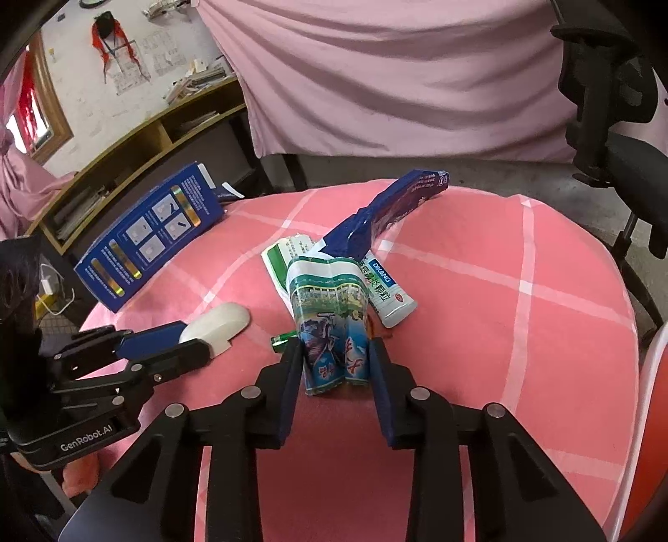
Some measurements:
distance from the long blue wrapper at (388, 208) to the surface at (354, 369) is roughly 10.7cm
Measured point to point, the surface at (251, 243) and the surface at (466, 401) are 21.2cm apart.
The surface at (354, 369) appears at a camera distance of 11.2cm.
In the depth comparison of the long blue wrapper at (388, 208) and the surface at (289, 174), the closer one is the long blue wrapper at (388, 208).
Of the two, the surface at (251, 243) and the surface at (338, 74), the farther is the surface at (338, 74).
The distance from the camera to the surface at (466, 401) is 9.7cm.
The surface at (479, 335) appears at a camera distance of 11.9cm.
